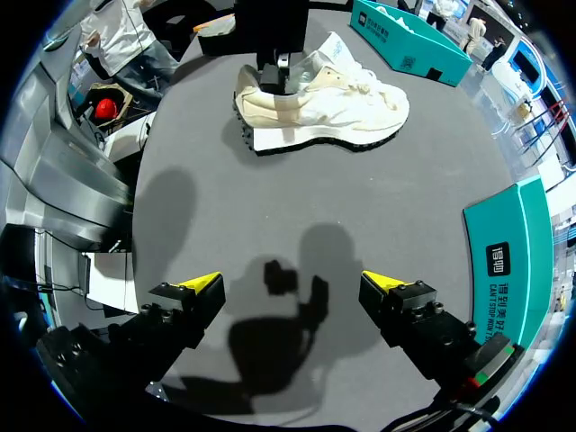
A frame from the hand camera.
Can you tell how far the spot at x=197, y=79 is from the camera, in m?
0.361 meters
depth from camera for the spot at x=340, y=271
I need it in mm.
239 millimeters
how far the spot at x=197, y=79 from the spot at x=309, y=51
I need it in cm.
29.9 centimeters
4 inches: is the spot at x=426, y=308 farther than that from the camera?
no
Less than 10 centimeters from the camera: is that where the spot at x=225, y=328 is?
no
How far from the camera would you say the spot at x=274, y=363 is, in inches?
8.0 inches
